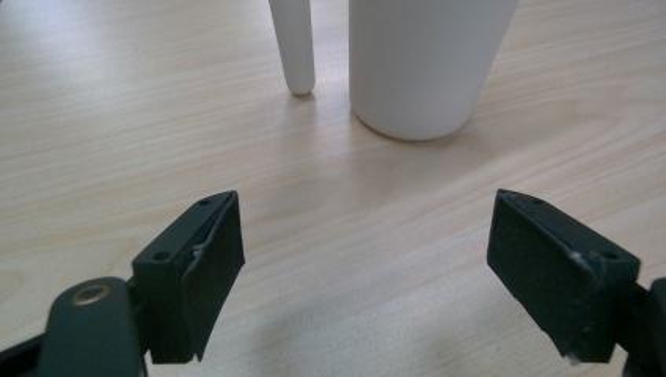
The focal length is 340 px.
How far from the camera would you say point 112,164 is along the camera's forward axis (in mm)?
176

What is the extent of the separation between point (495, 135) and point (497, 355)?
4.47 inches

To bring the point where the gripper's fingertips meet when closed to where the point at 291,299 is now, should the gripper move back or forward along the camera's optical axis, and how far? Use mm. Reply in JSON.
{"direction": "forward", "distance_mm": 18}

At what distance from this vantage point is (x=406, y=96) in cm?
15.7

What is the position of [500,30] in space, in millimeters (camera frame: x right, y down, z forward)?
(68, -64, 137)

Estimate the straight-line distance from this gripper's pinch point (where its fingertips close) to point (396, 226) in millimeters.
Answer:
43

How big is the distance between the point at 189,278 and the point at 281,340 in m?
0.07

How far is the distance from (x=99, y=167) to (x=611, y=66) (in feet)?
1.03

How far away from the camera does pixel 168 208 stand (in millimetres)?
159

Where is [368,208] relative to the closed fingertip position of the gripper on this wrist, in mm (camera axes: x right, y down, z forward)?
(7, 1, 44)

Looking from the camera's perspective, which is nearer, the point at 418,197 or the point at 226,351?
the point at 226,351

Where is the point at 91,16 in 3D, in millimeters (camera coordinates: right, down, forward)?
(-200, -142, 279)

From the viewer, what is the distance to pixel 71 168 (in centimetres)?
17.4

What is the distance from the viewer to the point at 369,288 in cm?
13.4

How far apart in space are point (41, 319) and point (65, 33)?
0.24 meters

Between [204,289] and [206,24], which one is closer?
[204,289]

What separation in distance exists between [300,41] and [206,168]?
82 mm

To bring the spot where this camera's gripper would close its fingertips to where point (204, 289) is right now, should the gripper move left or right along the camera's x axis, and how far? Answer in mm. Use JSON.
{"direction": "left", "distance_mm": 37}

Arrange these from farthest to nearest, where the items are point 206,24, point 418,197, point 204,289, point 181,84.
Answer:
1. point 206,24
2. point 181,84
3. point 418,197
4. point 204,289

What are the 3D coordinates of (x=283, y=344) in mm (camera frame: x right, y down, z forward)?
(-18, 56, 122)

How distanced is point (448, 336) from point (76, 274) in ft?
0.49

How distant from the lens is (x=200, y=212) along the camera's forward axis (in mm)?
83

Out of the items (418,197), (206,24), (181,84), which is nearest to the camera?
(418,197)

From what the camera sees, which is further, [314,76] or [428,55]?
[314,76]

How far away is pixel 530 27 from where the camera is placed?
0.835 ft

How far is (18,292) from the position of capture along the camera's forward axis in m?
0.14

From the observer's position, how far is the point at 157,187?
0.544ft
